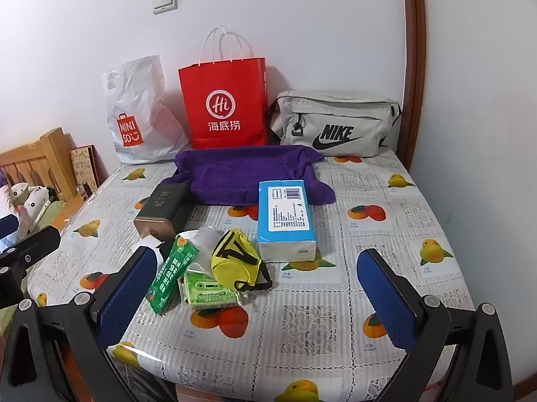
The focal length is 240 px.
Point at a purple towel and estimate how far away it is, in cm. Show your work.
Position in the image: (225, 177)
Opposite edges: (172, 176), (314, 174)
Apparent size = √((314 − 172)² + (176 − 174)²) = 142 px
Real size ≈ 34.1 cm
Depth = focal length × real size ÷ apparent size = 240 × 34.1 ÷ 142 = 57.6 cm
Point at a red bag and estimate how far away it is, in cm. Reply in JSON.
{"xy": [225, 94], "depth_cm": 61.3}
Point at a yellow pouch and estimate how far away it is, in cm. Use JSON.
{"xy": [236, 260], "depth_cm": 32.4}
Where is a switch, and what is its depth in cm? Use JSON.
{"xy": [163, 0], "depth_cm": 55.6}
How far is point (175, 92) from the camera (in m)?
0.740
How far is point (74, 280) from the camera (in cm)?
32.9
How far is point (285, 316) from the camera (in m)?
0.292
